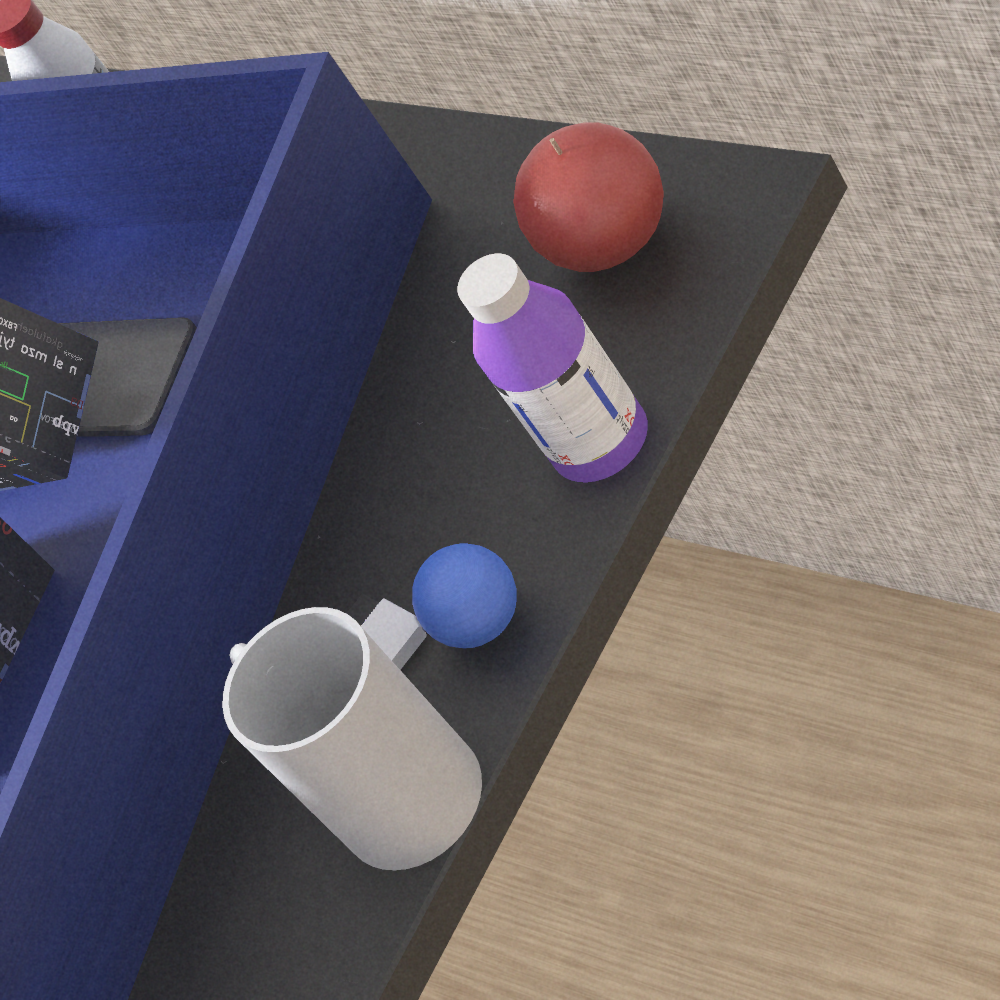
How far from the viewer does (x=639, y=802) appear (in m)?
2.276

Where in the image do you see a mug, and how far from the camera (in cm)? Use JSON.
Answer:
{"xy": [365, 757], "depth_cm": 114.0}

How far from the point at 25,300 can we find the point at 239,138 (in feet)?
0.634

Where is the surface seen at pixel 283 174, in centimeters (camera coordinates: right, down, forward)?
(-10.8, -16.2, 133.1)

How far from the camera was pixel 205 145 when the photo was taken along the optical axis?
1452mm

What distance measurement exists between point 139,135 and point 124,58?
0.682 meters

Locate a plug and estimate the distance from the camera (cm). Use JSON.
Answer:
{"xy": [389, 627], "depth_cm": 127.3}

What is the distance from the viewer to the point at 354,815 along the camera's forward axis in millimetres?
1166

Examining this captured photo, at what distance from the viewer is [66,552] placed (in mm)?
1414

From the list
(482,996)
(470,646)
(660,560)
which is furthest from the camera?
(660,560)

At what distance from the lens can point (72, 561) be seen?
140.8cm

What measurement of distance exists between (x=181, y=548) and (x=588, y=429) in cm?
20.0

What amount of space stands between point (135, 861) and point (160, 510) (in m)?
0.163

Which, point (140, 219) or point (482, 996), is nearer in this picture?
point (140, 219)

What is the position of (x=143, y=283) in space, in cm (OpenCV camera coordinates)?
(-20.2, -12.2, 151.2)

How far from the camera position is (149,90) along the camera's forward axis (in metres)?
1.423

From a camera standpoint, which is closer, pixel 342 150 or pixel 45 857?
pixel 45 857

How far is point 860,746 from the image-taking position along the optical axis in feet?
7.255

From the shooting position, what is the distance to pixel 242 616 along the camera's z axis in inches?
51.35
